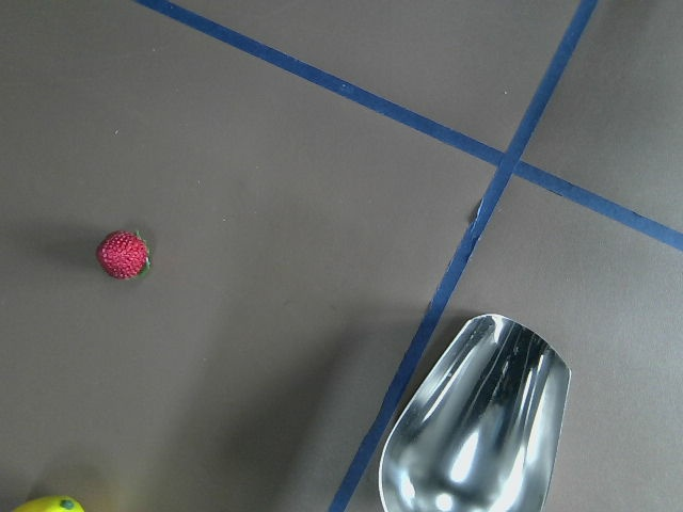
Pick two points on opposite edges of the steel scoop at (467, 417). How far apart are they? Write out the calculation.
Real size ≈ 9.6 cm
Opposite edges: (406, 406), (559, 434)
Size in pixels = √((559 - 406)² + (434 - 406)²) = 156 px
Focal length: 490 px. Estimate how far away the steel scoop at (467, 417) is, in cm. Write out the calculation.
Depth = focal length × real size / size in pixels = 490 × 9.6 / 156 = 30.2 cm
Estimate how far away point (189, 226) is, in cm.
34.4
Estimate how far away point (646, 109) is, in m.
0.315
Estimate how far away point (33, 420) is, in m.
0.351
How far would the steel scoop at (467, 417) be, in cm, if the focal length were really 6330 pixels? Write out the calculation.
Depth = focal length × real size / size in pixels = 6330 × 9.6 / 156 = 389.5 cm
